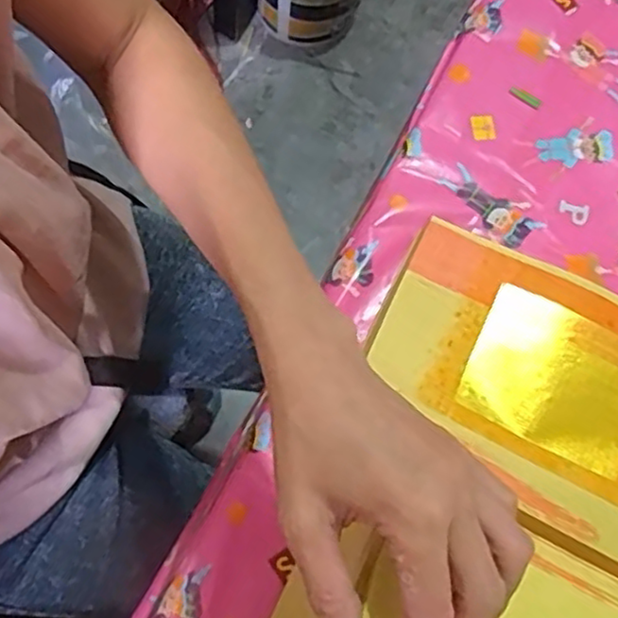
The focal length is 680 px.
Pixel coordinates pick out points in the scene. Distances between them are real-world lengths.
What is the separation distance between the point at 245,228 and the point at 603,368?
0.871 feet

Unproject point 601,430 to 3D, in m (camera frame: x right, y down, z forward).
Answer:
(0.183, 0.076, 0.449)

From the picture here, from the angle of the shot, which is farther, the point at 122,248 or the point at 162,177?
the point at 122,248

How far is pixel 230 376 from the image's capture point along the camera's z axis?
0.68 metres

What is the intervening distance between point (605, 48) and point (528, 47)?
0.06 m

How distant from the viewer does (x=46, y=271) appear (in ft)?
1.10

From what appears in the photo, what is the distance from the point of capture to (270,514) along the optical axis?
1.448 feet

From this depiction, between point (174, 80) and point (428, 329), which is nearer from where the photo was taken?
point (174, 80)

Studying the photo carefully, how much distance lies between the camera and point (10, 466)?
44.6cm

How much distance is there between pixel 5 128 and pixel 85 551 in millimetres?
386

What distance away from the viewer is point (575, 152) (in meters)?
0.54

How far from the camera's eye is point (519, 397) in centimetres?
44.7

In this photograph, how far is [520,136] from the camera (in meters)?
0.54

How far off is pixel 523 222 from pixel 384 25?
1.06 m

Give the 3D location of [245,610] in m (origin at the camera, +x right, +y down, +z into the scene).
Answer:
(-0.041, 0.186, 0.424)

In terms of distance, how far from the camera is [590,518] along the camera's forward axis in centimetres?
42.7

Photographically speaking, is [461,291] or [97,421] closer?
[461,291]

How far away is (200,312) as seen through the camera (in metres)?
0.64

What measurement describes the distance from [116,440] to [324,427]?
0.36 metres

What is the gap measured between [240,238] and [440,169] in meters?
0.25

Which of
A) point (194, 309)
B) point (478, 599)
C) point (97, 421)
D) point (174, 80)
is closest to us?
point (478, 599)

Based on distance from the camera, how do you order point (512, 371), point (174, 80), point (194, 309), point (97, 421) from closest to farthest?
1. point (174, 80)
2. point (512, 371)
3. point (97, 421)
4. point (194, 309)

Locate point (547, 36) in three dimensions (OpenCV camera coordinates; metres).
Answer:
(0.192, -0.223, 0.562)
